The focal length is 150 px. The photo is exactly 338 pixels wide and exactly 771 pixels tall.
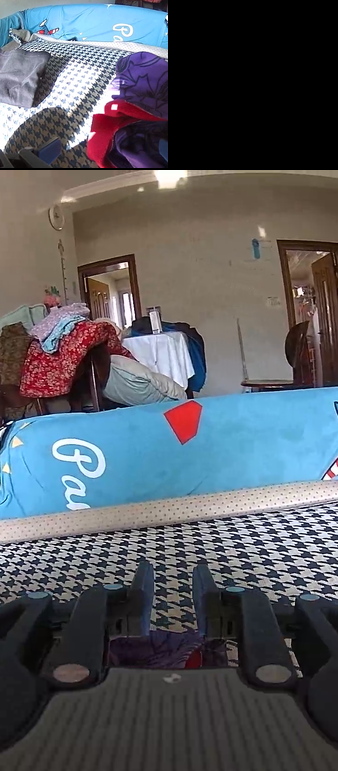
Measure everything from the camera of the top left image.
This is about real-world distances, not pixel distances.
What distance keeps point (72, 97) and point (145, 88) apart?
222 mm

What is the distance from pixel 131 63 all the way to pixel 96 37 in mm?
418

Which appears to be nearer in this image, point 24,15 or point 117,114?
point 117,114

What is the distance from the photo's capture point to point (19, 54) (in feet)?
1.331

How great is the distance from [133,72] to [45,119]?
8.52 inches

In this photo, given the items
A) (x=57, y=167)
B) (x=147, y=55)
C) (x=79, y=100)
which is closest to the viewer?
(x=147, y=55)

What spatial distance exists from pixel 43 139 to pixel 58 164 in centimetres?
6.3

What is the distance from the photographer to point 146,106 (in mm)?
158

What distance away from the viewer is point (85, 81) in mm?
426

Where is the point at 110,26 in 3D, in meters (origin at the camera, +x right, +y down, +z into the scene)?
(0.098, -0.232, 0.570)

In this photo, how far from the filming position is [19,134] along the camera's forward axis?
292 mm

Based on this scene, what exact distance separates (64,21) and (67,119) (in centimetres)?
49.8

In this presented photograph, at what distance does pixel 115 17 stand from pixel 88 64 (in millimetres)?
241

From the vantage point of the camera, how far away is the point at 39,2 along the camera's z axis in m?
0.880

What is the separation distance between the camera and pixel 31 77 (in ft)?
1.216

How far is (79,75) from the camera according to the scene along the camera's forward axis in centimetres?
45.1

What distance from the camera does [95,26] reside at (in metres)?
0.596

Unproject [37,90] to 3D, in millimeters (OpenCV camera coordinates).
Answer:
(-130, 15, 409)

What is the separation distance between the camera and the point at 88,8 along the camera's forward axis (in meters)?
0.598

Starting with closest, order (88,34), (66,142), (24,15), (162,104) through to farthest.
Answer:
(162,104) → (66,142) → (88,34) → (24,15)

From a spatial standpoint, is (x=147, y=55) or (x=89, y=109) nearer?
(x=147, y=55)

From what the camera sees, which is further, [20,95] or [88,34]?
[88,34]

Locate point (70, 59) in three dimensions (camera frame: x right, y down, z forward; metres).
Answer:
(-0.050, -0.087, 0.530)
